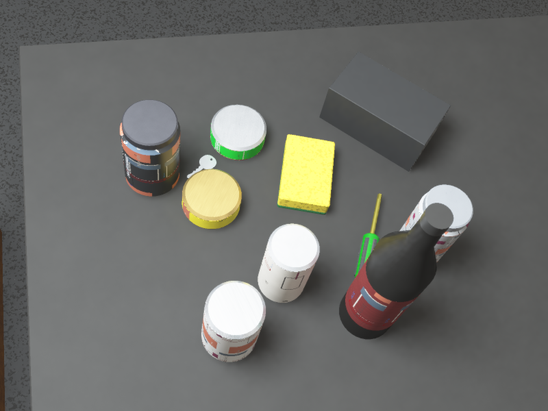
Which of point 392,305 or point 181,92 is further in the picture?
point 181,92

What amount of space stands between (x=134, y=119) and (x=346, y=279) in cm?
36.9

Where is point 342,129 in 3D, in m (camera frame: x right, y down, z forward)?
(0.109, -0.122, 1.090)

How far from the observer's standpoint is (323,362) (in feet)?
2.993

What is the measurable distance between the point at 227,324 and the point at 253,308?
3.8 centimetres

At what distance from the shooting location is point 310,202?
3.254 ft

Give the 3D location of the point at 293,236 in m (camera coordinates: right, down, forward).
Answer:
(0.025, 0.039, 0.858)

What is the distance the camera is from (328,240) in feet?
3.278

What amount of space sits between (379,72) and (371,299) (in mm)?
401

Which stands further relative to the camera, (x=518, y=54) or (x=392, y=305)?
(x=518, y=54)

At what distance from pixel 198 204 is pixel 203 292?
0.124 meters

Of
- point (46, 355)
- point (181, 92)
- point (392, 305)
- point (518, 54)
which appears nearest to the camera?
point (392, 305)

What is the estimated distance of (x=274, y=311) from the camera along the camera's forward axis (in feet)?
3.074

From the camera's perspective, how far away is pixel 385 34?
1206 millimetres

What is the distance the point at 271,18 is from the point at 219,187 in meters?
1.237

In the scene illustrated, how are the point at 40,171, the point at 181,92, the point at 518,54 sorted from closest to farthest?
the point at 40,171 → the point at 181,92 → the point at 518,54

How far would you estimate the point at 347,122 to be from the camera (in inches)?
42.09

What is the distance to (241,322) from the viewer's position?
2.654ft

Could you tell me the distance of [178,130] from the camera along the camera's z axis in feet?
2.988

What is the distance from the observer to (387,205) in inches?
40.97

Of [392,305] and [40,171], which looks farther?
[40,171]

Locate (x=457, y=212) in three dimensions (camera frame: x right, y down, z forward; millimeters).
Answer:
(238, 8, 881)

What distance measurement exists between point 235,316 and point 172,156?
0.245 meters
